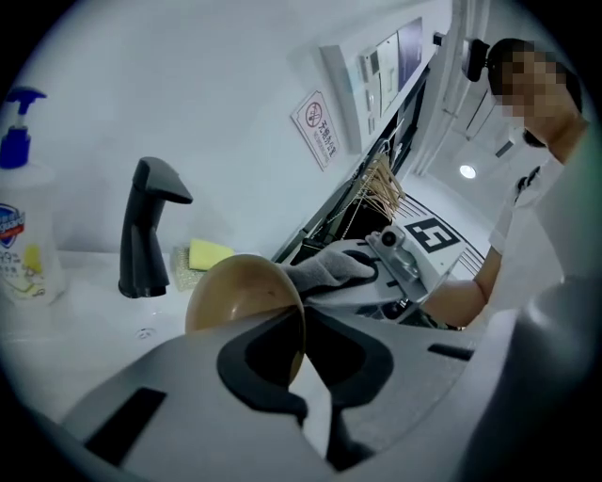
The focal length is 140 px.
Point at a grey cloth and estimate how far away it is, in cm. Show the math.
Pixel: (329, 268)
Endpoints: (322, 250), (333, 287)
Span in pixels = √((333 - 322)² + (287 - 250)²) = 39 px
Real span ≈ 3.2 cm
Depth = focal length · real span / span in pixels = 140 · 3.2 / 39 = 11.5 cm
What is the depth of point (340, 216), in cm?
61.2
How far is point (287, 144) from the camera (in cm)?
31.2
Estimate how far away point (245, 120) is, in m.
0.209
